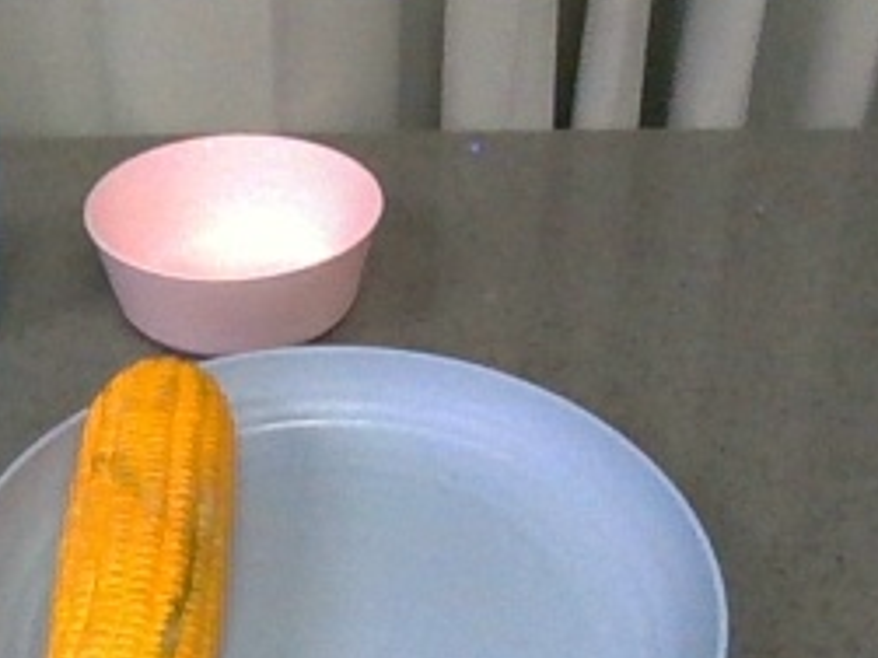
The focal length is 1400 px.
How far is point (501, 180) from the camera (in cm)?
67.0
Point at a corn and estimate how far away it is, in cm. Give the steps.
Location: (138, 610)
Edge pixels: (58, 576), (224, 600)
Size in the image = √((224 − 58)² + (600 − 576)²) = 168 px
Physical size ≈ 4.6 cm
Distance = focal length × physical size / size in the image = 1400 × 4.6 / 168 = 38.3 cm
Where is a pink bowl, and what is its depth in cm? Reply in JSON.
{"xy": [229, 236], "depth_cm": 60.2}
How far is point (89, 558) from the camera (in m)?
0.383
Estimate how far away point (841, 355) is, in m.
0.544
